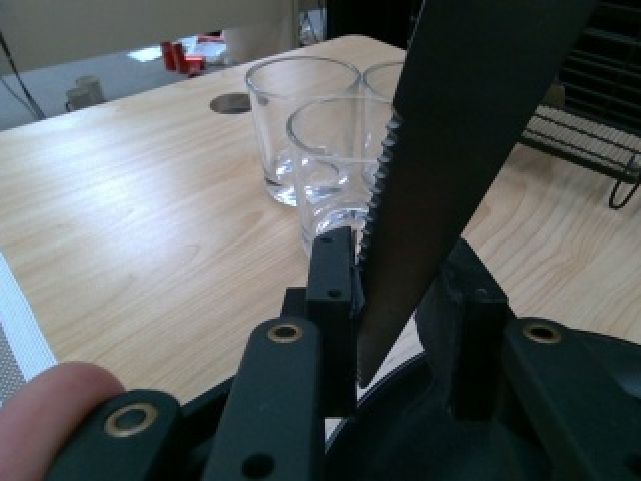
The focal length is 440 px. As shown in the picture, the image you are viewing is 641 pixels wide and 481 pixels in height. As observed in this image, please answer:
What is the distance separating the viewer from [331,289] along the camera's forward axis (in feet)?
0.26

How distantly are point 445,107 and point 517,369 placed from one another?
4.1cm

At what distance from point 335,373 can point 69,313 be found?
0.723ft

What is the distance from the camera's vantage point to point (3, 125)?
1696 mm

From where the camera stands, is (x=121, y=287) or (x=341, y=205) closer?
(x=341, y=205)

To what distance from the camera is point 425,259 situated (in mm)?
84

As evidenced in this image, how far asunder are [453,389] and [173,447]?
0.05 metres

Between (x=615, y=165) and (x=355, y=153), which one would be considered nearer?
(x=355, y=153)

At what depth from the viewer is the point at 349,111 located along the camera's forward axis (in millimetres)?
261

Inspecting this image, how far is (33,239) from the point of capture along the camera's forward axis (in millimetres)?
294

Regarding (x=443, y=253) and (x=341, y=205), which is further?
(x=341, y=205)

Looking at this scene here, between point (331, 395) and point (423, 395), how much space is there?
11.3 cm

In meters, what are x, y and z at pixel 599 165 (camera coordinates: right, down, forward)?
(0.199, -0.054, 0.296)

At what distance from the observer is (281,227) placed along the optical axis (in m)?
0.30

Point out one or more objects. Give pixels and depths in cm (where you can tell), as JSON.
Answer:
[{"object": "black plate", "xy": [625, 381]}, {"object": "serrated knife", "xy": [445, 151], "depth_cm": 6.8}]

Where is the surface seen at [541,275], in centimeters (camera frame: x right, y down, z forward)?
(13.8, 2.2, 26.2)

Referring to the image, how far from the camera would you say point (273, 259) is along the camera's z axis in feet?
0.91

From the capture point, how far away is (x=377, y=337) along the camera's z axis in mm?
106
